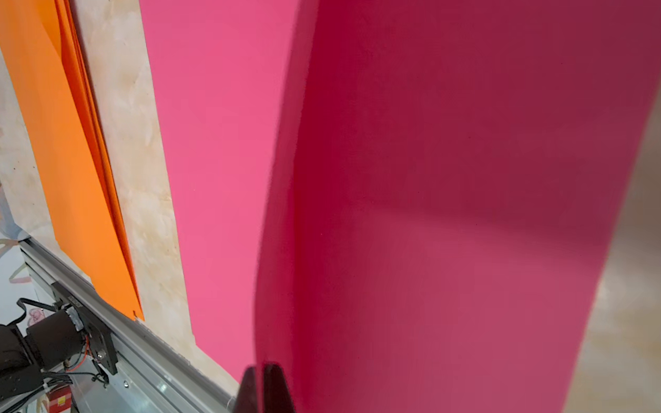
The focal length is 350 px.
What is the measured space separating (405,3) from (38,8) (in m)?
0.272

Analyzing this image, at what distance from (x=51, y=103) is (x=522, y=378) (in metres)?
0.351

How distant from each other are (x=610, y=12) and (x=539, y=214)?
0.048 meters

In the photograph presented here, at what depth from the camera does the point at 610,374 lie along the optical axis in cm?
12.1

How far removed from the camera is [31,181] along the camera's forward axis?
41.7cm

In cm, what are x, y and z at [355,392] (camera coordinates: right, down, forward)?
(1.0, 8.4, 18.2)

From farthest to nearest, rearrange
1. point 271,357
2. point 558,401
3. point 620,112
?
point 271,357 > point 558,401 > point 620,112

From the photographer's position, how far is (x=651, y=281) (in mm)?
108

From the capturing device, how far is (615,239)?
4.24 inches

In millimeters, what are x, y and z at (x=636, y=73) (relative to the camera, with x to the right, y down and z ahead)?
(67, -28, 94)

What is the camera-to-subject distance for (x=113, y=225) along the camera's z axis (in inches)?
11.08

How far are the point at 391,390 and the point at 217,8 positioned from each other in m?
0.176

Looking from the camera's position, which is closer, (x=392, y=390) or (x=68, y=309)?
(x=392, y=390)

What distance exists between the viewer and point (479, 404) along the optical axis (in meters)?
0.145

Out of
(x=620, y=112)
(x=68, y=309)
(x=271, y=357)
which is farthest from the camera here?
(x=68, y=309)

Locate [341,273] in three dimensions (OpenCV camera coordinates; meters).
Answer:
(0.003, 0.027, 0.161)

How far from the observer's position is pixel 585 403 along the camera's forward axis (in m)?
0.127

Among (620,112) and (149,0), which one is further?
(149,0)

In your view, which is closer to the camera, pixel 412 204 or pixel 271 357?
pixel 412 204

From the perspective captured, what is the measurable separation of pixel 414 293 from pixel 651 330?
6.1 cm

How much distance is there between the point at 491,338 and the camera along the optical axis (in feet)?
0.438

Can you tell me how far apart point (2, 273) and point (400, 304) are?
83.4 cm

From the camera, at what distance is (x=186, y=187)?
0.680 ft
